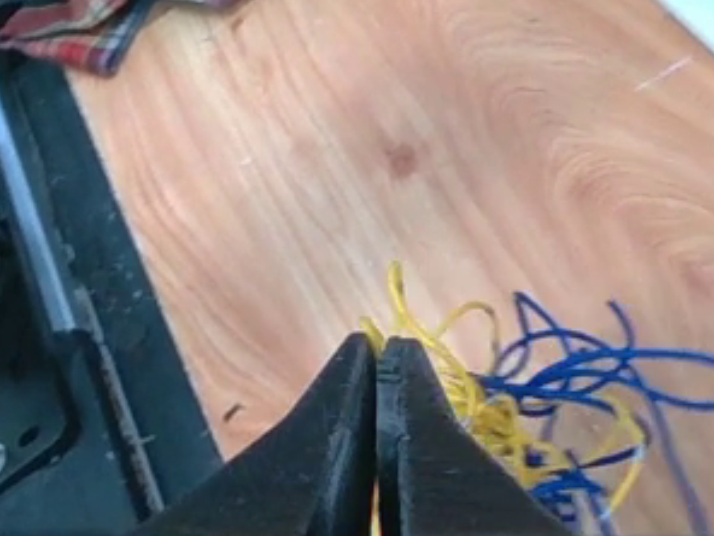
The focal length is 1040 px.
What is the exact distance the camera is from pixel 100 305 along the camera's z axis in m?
0.457

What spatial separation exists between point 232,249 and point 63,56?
163 mm

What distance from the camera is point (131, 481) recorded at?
0.406m

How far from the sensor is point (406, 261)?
1.265ft

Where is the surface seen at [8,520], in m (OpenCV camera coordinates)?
(-0.135, 0.098, 0.417)

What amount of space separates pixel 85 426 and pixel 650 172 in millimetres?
240

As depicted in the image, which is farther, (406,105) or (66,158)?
(66,158)

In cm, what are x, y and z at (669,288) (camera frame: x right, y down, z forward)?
(10.2, 0.7, 33.2)

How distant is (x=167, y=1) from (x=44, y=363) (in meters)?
0.193

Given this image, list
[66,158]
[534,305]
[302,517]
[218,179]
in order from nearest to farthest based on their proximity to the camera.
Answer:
[302,517], [534,305], [218,179], [66,158]

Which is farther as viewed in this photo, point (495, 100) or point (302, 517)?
point (495, 100)

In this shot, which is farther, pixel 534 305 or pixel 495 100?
pixel 495 100

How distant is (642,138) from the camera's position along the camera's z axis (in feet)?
1.183

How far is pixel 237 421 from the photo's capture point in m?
0.390

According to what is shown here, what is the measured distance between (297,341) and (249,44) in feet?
0.517

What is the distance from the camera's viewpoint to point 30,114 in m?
0.539

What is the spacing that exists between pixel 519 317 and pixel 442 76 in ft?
0.378

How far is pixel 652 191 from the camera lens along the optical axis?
350 mm

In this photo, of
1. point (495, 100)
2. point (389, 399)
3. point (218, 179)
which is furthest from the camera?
point (218, 179)

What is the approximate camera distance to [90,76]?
522 millimetres

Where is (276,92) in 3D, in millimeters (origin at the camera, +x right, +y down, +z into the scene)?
(-35, -77, 456)

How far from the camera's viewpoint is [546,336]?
0.345 m

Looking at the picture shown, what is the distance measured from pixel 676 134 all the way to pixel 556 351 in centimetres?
8.8
